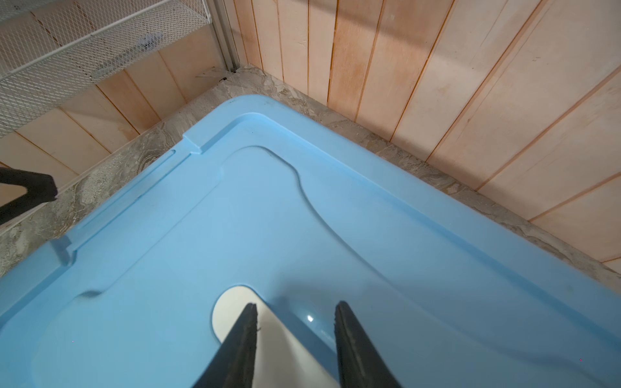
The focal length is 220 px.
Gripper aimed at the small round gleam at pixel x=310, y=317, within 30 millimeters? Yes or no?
yes
